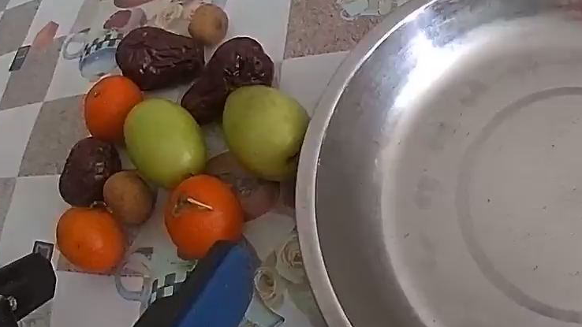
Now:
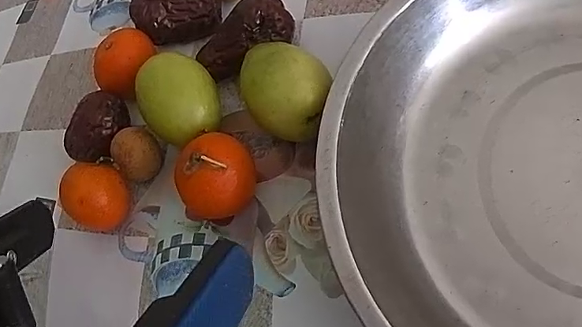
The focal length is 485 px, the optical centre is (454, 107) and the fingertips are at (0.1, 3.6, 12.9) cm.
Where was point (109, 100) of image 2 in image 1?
[100, 146]
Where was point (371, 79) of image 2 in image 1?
[346, 117]
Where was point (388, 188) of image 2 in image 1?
[367, 223]
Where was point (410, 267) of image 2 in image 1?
[392, 298]
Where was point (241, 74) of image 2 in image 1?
[224, 117]
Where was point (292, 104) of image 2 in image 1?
[272, 145]
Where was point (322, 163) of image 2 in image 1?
[301, 201]
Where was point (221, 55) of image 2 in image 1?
[205, 99]
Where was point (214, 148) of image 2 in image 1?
[200, 190]
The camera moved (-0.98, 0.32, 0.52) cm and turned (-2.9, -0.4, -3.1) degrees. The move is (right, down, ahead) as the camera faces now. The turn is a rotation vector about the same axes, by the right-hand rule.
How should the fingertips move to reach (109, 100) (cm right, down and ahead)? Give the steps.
Same point in image 1: (100, 146)
Lens distortion: too large to triangulate
Depth by eye ≈ 19.5 cm
Right of the camera ≈ -17.0 cm
Down from the camera ≈ -0.3 cm
From the fingertips = (right, down, depth) − fingertips = (-17.0, -0.3, 19.5) − (0.1, 3.6, 12.9) = (-17.1, -3.9, 6.6) cm
Between the fingers? no
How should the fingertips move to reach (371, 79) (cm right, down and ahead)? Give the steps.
Same point in image 1: (346, 117)
Lens distortion: small
Without the rotation = (346, 117) rotated by (2.9, 0.4, 3.1) degrees = (350, 87)
Disparity in x = 350 − 371 = -21 px
Pixels from centre = 350 − 454 = -104 px
Depth = (focal length × move right − pixels from centre × move ahead) / disparity = (485 × (-0.98) − (-104) × 0.52) / (-21) = (-475.3 − (-54.08)) / (-21) = -421.22 / (-21) = 20.1 cm
Right of the camera = (x − centre x) × depth / focal length = (371 − 454) × 20.1 / 485 = -3.4 cm
Down from the camera = (y − centre y) × depth / focal length = (79 − 107) × 20.1 / 485 = -1.2 cm
From the fingertips = (right, down, depth) − fingertips = (-3.4, -1.2, 20.1) − (0.1, 3.6, 12.9) = (-3.5, -4.8, 7.2) cm
Between the fingers? no
